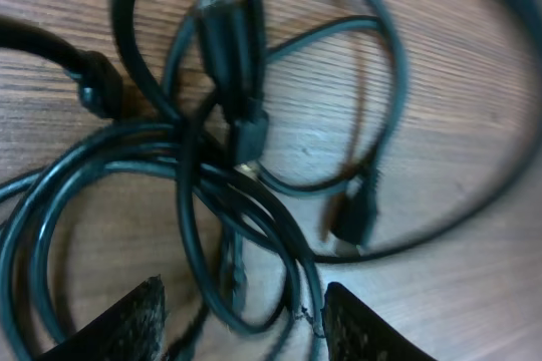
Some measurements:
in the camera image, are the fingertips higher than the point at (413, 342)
Yes.
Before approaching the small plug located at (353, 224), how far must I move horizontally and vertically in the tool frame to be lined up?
59mm right, 28mm down.
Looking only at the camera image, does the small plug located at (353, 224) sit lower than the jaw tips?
No.
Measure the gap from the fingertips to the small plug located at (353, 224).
Approx. 104mm.
